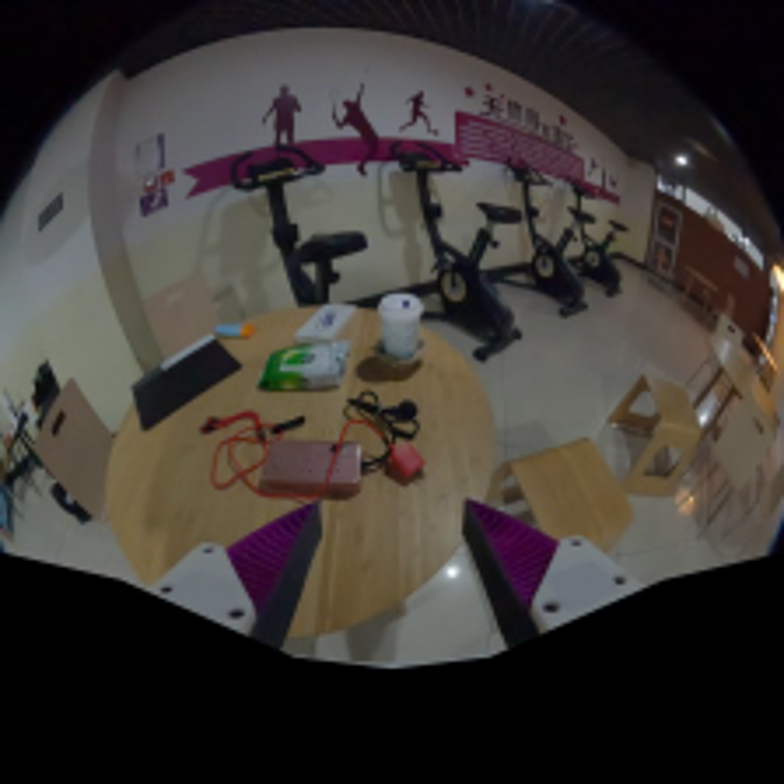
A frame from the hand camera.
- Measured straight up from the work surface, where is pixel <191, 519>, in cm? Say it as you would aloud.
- Zero centimetres
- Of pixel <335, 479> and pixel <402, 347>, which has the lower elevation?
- Pixel <335, 479>
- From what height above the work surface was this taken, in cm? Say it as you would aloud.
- Forty-two centimetres
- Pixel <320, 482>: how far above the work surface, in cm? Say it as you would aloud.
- Three centimetres
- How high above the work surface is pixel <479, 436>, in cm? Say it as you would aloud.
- Zero centimetres
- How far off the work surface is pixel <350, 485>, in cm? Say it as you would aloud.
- Two centimetres
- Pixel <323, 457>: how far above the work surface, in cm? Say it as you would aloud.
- Three centimetres
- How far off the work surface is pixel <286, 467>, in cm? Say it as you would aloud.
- Three centimetres
